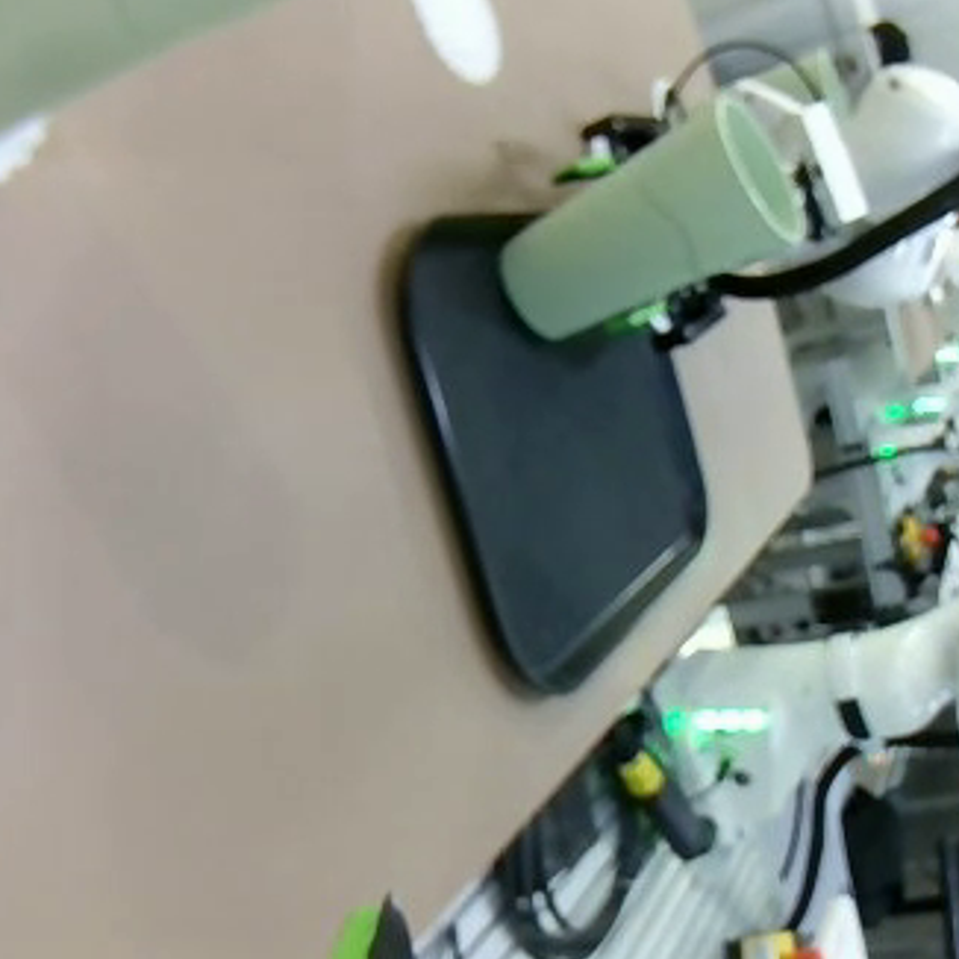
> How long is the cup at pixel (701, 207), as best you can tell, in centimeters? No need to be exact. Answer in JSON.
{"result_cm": 17}
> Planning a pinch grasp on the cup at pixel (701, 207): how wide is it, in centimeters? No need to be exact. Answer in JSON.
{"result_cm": 7}
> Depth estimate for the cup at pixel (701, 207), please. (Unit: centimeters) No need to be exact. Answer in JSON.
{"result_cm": 54}
